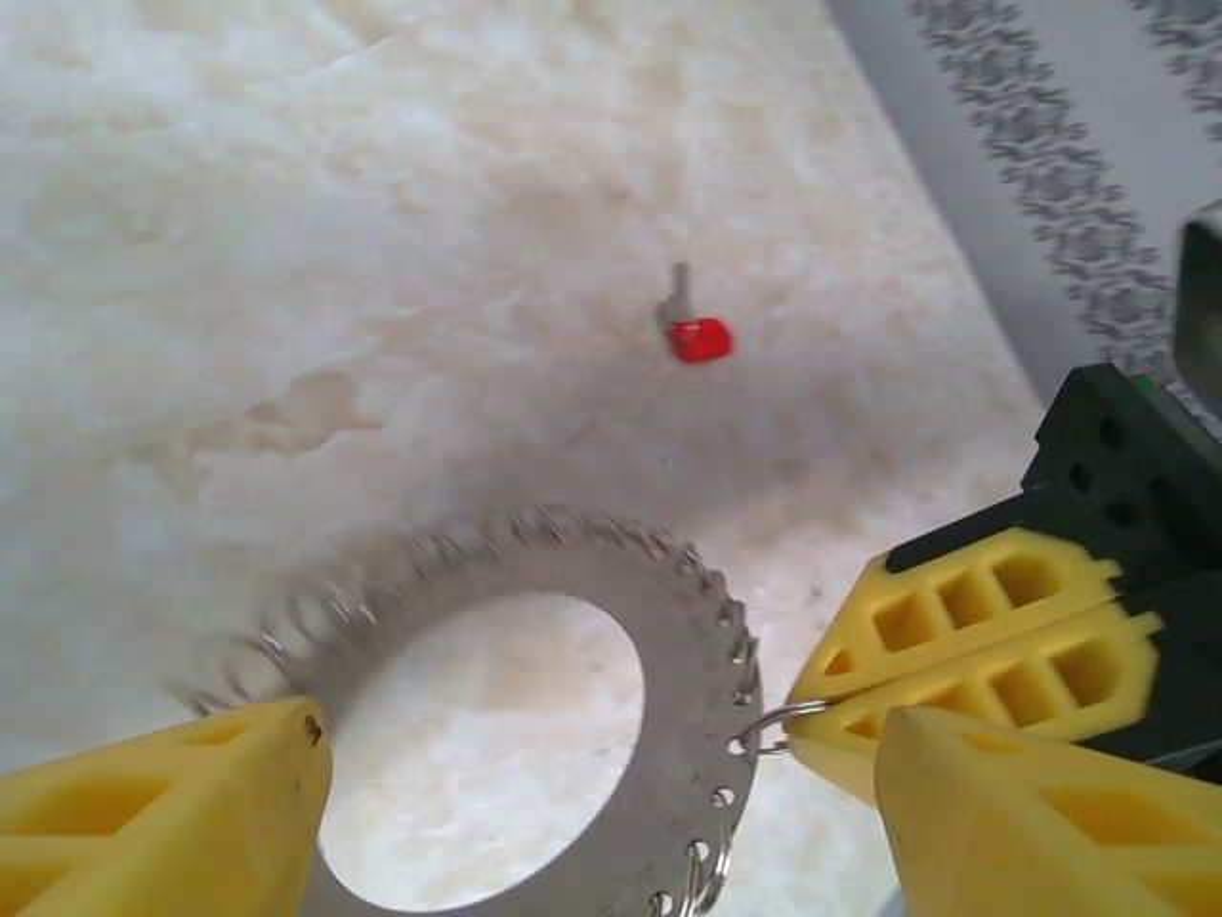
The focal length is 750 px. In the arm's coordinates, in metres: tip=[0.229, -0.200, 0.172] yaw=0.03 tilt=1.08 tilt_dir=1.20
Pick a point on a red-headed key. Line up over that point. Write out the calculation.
Red-headed key: pixel (699, 339)
Where the gripper would land: (270, 804)
Gap right in the image ≈ 0.162 m
Gap up in the image ≈ 0.222 m
Image right, in the arm's axes = (cos(yaw), sin(yaw)) = (cos(0.03), sin(0.03)) = (1.000, 0.030)
Image up, in the arm's axes = (-sin(yaw), cos(yaw)) = (-0.030, 1.000)
Move = gap right * image right + gap up * image up = 0.162 * (1.000, 0.030) + 0.222 * (-0.030, 1.000) = (0.155, 0.227) m
New position = tip + move = (0.229, -0.200) + (0.155, 0.227) = (0.384, 0.027) m
Length of the move = sqrt(0.155^2 + 0.227^2) = 0.275 m
Lined up before the move (within 0.02 m)? 0.275 >= 0.02, so no
